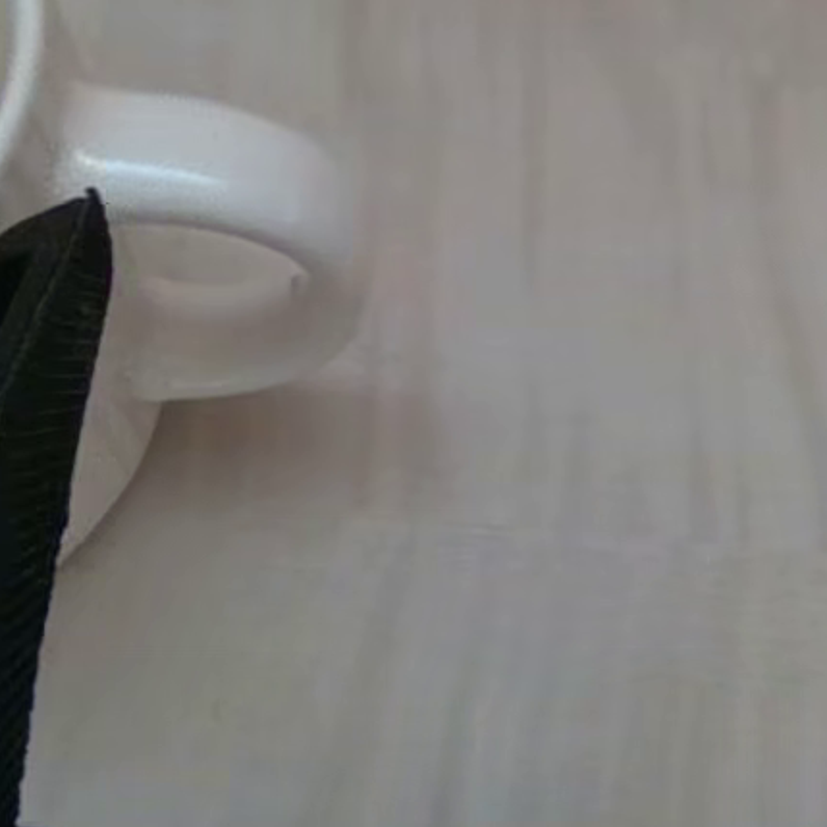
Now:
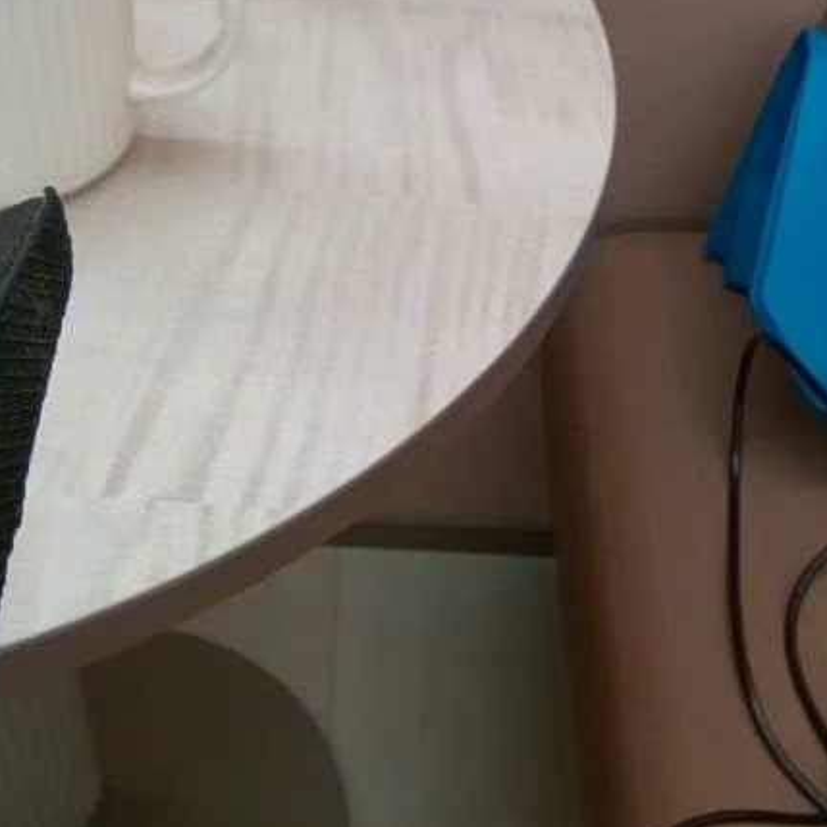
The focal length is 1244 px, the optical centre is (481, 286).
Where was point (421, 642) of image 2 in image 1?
hidden
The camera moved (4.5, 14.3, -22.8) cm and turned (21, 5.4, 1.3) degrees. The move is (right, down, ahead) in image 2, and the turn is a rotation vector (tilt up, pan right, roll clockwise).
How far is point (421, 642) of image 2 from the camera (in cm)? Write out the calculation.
Match in image 1: hidden, so can't triangulate
Depth by eye ≈ 106.6 cm
